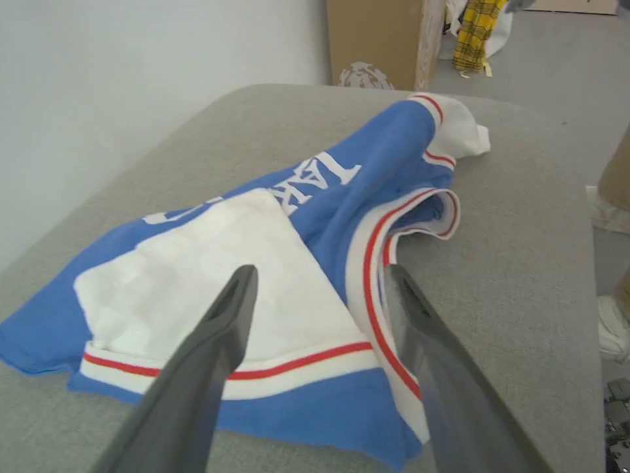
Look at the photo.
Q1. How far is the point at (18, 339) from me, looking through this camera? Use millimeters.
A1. 206 mm

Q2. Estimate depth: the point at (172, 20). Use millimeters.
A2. 515 mm

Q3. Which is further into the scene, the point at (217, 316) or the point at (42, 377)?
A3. The point at (42, 377)

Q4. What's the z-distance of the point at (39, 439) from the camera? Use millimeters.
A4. 181 mm

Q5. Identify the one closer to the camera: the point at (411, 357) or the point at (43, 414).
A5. The point at (411, 357)

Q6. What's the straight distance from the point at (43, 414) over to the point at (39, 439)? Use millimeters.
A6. 15 mm

